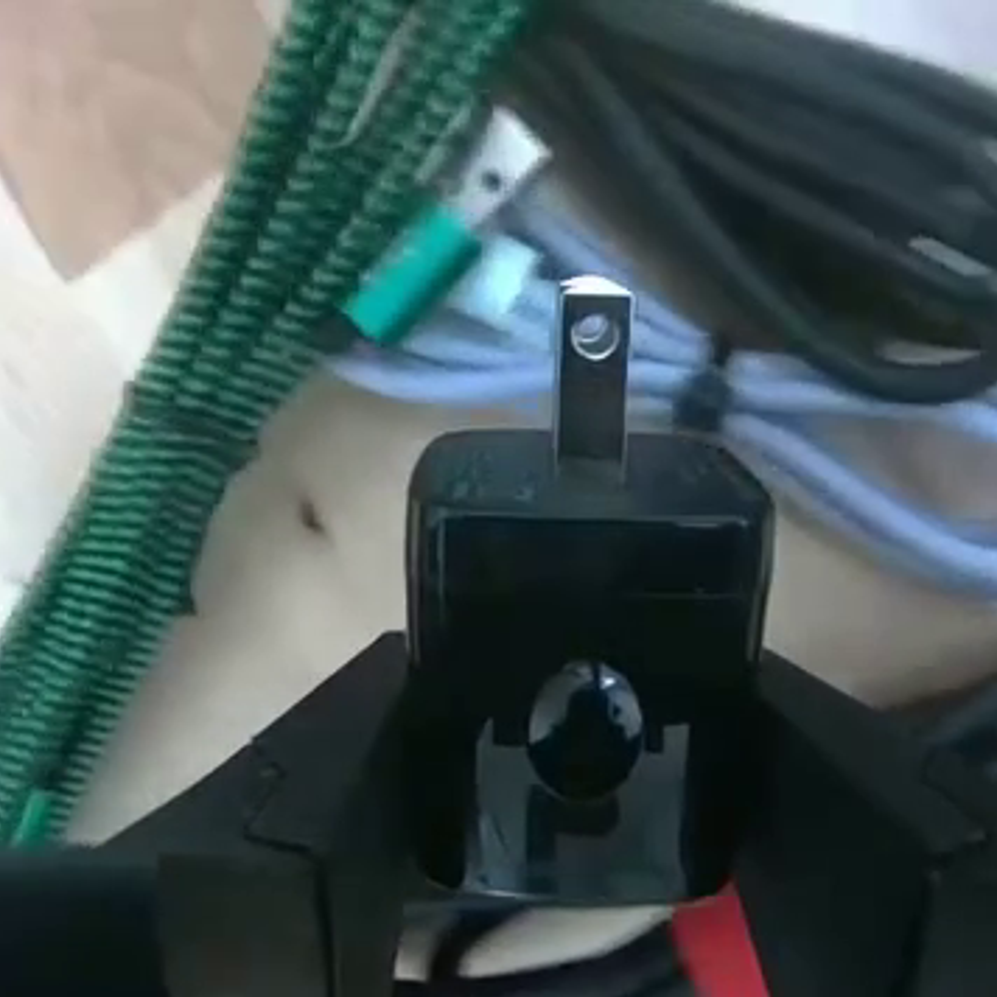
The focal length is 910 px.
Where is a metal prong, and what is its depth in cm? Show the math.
Pixel: (592, 298)
Opposite edges: (587, 465), (596, 277)
Size in the image = √((596 - 587)² + (465 - 277)²) = 188 px
Physical size ≈ 1.7 cm
Distance = focal length × physical size / size in the image = 910 × 1.7 / 188 = 8.2 cm
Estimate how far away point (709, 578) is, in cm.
7.7
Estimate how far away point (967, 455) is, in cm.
12.3
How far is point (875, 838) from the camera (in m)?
0.065
